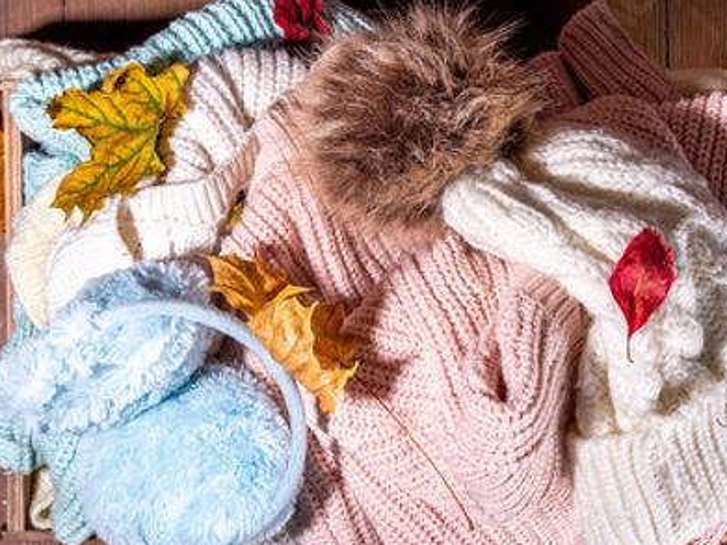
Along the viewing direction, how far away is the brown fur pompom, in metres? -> It's about 0.817 meters away.
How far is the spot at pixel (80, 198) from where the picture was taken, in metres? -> 0.971 meters.
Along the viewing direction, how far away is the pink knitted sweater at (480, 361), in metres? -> It's about 0.848 meters away.
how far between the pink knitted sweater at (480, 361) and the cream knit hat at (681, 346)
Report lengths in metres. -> Roughly 0.127 meters in a straight line.
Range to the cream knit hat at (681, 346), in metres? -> About 0.840 meters from the camera.
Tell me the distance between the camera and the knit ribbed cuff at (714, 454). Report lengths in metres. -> It's roughly 0.869 meters from the lens.
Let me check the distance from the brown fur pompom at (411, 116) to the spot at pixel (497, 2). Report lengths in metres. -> About 0.444 meters.
